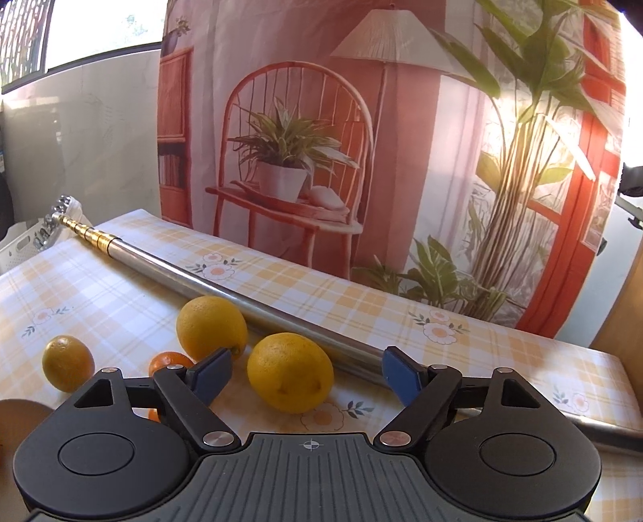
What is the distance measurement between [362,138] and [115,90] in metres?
1.074

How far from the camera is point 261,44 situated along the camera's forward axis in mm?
534

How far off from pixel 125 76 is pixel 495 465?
55.61 inches

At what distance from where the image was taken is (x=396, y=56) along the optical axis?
427 mm

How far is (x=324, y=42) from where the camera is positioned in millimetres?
474

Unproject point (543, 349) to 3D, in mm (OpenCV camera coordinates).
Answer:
(286, 84, 275)

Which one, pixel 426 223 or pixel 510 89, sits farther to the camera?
pixel 426 223

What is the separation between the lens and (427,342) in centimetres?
28.2

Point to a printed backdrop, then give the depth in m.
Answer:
(322,141), 0.588 m

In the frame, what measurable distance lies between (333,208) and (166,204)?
0.622 metres

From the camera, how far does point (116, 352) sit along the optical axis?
0.742 ft

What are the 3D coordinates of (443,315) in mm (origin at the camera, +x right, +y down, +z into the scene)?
(159, 41, 328)

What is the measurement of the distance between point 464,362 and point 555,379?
4.75 inches

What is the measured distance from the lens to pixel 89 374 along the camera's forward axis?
0.178 meters

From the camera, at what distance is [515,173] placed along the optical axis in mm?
414

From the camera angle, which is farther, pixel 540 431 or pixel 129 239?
pixel 129 239

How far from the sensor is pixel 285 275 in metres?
0.373

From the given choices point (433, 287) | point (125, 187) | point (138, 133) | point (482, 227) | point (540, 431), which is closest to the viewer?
point (540, 431)

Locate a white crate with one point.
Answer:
[20, 249]
